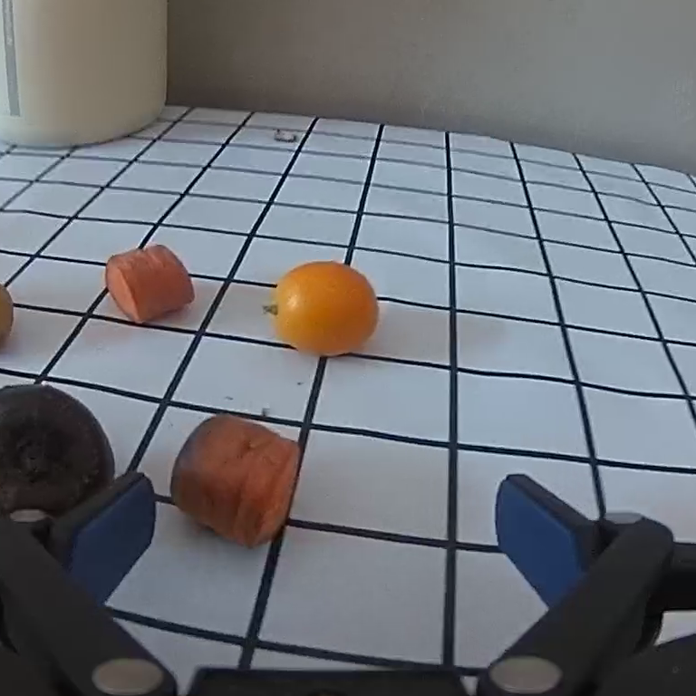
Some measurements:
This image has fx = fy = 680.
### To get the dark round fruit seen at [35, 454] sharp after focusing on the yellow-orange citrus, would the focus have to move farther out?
no

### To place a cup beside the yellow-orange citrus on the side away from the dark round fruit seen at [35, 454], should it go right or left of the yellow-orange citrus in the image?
right

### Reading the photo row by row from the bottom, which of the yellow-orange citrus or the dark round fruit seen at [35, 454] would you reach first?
the dark round fruit

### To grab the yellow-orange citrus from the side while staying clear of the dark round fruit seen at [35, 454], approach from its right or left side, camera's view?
right

